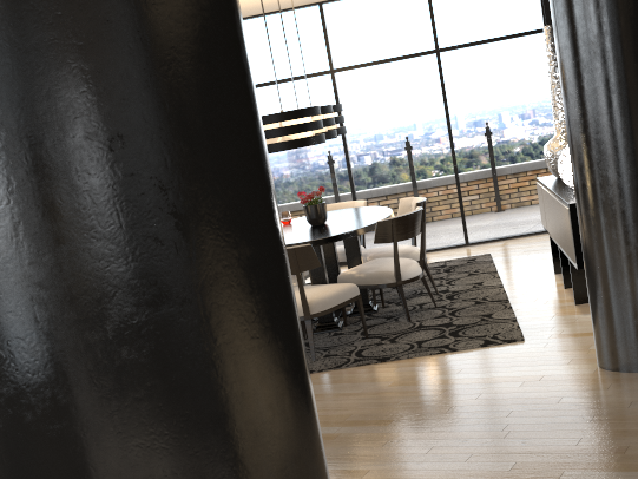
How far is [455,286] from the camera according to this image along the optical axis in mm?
8783

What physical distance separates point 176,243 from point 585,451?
2.90 meters

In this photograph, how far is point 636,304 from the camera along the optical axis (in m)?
5.38

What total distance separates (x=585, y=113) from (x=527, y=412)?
154 centimetres

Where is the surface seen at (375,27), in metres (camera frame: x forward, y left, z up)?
(10.93, -0.58, 2.16)

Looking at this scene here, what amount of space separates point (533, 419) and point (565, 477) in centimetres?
81

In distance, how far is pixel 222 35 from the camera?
2179 mm

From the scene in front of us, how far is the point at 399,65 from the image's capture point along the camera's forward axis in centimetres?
1095

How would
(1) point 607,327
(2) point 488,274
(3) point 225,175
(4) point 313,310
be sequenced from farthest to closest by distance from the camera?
(2) point 488,274, (4) point 313,310, (1) point 607,327, (3) point 225,175

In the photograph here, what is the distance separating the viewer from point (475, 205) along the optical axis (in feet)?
36.2

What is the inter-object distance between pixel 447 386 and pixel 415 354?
0.84 metres

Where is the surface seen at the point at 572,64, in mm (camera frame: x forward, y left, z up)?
(5362, -1281, 878)

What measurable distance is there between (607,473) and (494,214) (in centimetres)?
704

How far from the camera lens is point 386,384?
613 centimetres

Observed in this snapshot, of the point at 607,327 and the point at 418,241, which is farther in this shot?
the point at 418,241

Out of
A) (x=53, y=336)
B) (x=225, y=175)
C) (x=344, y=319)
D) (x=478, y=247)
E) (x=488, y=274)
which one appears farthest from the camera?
(x=478, y=247)

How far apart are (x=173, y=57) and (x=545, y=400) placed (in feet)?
12.0

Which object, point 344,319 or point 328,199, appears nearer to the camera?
point 344,319

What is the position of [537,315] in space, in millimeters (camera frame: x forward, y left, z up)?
(7203, -1514, -529)

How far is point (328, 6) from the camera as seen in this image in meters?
11.0

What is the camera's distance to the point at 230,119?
2174mm

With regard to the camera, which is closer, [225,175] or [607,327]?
[225,175]

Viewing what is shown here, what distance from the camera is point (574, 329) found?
6.61 metres
